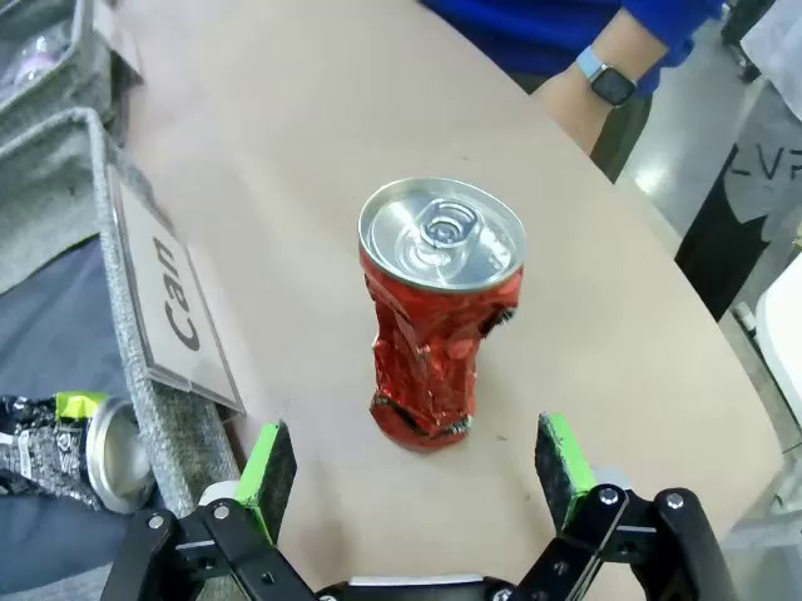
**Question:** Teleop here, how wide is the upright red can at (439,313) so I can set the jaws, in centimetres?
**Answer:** around 4.7 cm

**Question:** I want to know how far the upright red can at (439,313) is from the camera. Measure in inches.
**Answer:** around 4.9 in

